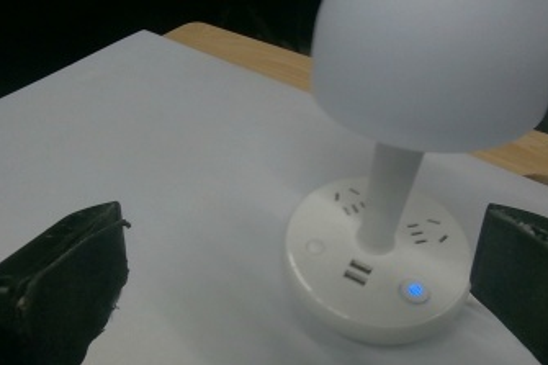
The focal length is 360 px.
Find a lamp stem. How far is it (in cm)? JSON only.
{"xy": [395, 161], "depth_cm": 16.9}
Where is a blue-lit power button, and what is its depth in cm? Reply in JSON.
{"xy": [414, 292], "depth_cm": 20.1}
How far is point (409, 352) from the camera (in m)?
0.210
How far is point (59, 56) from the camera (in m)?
0.563
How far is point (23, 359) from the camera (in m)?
0.056
